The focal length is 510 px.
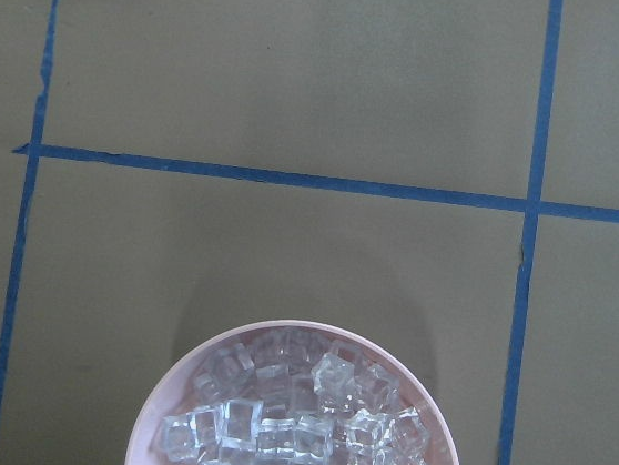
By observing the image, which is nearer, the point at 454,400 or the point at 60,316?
the point at 454,400

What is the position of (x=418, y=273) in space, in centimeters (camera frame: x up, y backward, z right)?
(-3.2, -39.6, 8.4)

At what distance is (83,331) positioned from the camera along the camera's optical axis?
16.45 inches

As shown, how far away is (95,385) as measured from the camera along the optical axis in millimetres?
415

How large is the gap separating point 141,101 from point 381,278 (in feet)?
0.792

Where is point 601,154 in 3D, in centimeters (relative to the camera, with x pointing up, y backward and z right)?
(5.9, -38.7, 22.2)

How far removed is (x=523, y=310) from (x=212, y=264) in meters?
0.243

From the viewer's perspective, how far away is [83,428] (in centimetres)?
41.5

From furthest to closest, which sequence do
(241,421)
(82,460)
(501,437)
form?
(82,460) > (501,437) > (241,421)

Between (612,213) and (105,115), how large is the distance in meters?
0.407

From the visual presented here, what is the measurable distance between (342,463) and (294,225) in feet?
0.570

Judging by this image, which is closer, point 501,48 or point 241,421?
point 241,421

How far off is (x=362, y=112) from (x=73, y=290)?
0.274 m

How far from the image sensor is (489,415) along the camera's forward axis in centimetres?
38.8

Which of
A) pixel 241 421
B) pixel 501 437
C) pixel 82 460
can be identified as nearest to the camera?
pixel 241 421

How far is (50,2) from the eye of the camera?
1.409 ft

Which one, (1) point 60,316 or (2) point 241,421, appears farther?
(1) point 60,316

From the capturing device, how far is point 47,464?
417mm

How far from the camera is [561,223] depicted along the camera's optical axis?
38.8cm

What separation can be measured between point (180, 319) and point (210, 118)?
163 mm

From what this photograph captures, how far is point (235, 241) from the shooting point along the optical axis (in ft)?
1.344

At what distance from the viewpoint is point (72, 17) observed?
427mm

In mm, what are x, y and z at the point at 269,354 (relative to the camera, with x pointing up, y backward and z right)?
(-81, -343, -27)
